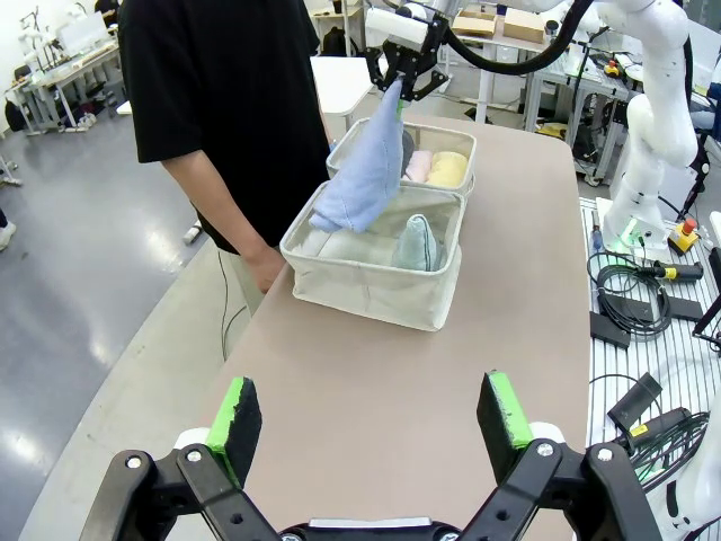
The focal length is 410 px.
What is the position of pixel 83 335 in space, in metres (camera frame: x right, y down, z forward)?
(-1.447, 0.315, 1.799)

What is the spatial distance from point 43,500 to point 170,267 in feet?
4.619

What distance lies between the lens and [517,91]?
10.500 ft

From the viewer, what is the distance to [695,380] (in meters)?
0.694

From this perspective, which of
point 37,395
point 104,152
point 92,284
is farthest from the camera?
point 104,152

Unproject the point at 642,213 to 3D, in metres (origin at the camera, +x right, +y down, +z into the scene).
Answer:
(0.761, -0.166, 0.900)

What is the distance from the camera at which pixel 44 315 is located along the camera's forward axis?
6.259ft

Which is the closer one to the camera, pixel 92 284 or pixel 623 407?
pixel 623 407

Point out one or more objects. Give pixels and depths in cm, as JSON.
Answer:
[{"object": "yellow towel", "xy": [447, 169], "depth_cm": 83.0}]

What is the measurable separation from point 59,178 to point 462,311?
378.9 centimetres

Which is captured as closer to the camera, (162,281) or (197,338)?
(197,338)

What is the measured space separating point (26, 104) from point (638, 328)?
19.905ft

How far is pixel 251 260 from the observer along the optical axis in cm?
83.0

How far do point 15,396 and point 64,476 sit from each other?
0.649 meters

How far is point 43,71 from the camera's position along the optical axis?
304.6cm

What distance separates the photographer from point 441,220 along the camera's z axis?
76.3cm

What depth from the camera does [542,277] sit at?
74.2 cm

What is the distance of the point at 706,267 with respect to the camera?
0.882 meters
